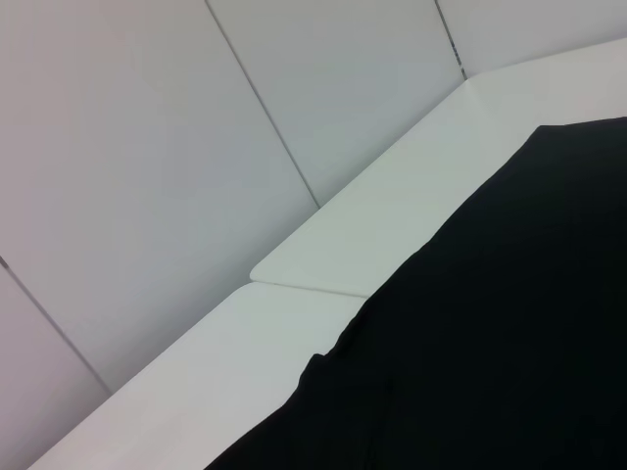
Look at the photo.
The surface at 50,174 and the surface at 335,22 sit about 46.6cm from each other.
Checking the surface at 335,22 against the surface at 78,227, the one with less depth is the surface at 78,227.
Seen from the camera, the surface at 393,413 lies at a depth of 43.3cm.
